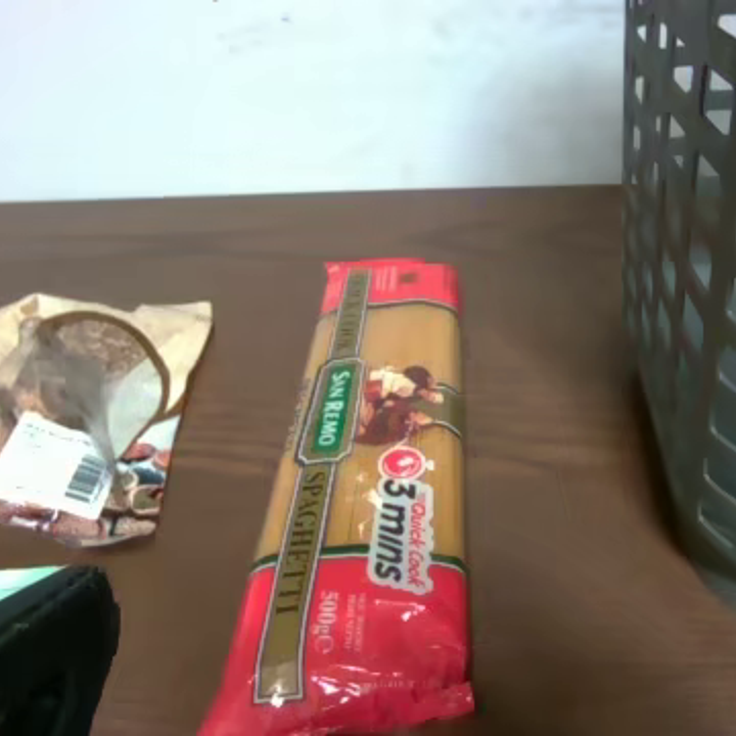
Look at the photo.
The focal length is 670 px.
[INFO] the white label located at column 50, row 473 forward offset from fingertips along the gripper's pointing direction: 182 mm
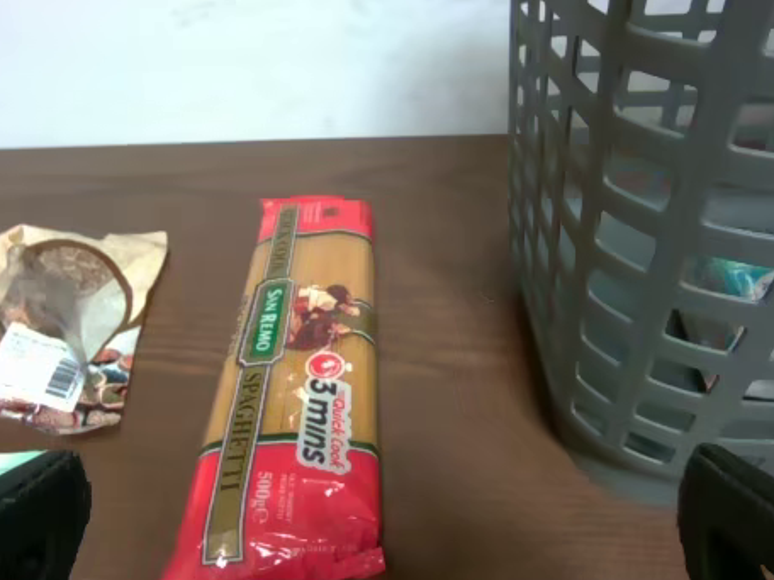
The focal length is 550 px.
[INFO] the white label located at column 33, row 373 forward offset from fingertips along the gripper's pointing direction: 182 mm
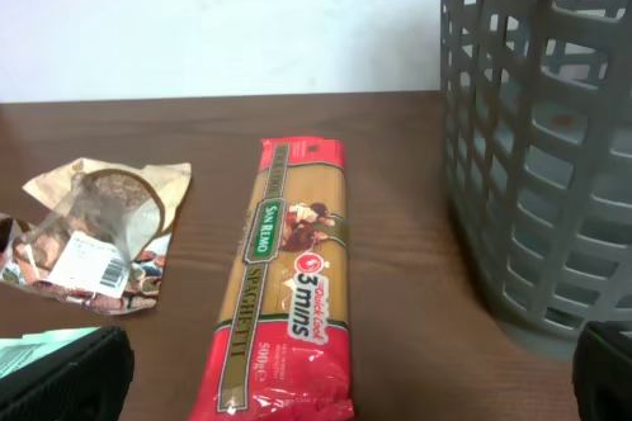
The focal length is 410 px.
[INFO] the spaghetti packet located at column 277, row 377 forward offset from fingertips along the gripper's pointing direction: 90 mm
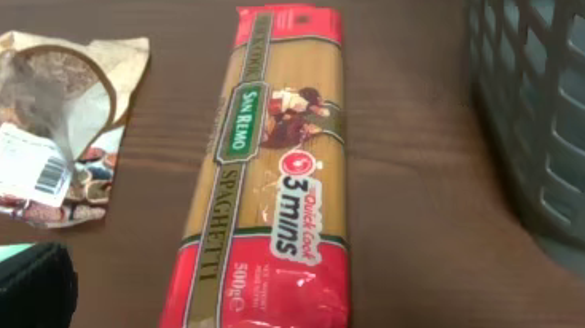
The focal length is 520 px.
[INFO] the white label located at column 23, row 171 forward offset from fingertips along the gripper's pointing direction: 182 mm
